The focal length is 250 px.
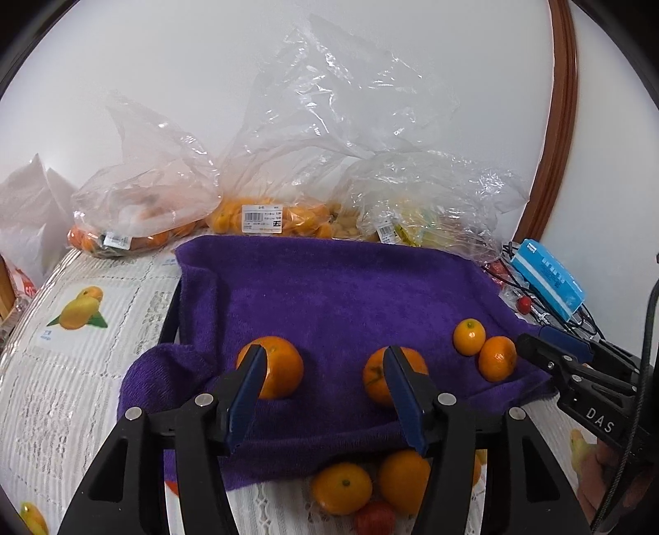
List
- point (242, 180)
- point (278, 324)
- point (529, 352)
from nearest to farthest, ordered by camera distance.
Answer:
point (529, 352) < point (278, 324) < point (242, 180)

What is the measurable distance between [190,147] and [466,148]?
1.598 feet

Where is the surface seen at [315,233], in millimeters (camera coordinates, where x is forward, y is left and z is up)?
(321, 13, 67)

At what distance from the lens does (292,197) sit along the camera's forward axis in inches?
11.53

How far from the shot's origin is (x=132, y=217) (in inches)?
8.62

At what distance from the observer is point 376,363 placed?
15.7 cm

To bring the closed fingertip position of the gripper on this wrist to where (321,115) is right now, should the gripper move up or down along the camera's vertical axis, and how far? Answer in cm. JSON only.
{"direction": "up", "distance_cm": 15.1}

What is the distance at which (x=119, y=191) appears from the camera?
0.193 m

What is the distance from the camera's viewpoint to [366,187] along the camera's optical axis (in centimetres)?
28.5

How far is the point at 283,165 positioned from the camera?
10.03 inches

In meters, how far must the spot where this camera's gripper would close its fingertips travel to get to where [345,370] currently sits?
0.060

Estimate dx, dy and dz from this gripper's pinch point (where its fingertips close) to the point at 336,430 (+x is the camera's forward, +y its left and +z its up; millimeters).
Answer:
(12, -7, -57)

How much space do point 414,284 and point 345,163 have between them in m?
0.168

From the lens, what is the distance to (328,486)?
0.309 feet

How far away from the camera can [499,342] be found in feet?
0.589

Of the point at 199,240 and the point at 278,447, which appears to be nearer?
the point at 278,447

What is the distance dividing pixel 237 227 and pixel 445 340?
279 mm

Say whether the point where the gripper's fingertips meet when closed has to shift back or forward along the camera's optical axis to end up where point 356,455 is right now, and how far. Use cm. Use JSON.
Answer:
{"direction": "back", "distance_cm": 2.0}

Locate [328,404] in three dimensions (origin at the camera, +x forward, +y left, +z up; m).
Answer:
(0.156, -0.002, -0.079)

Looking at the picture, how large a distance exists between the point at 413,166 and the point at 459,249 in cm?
12.5

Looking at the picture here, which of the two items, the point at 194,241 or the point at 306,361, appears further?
the point at 194,241

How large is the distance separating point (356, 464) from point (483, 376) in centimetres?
14.7

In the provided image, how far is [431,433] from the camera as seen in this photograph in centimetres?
6.5

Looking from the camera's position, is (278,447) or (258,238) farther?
(258,238)

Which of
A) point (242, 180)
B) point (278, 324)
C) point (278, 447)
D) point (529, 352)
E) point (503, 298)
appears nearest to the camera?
point (278, 447)

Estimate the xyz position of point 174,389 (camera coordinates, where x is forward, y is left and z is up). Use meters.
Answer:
(0.119, 0.087, -0.060)

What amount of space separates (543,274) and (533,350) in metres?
0.291
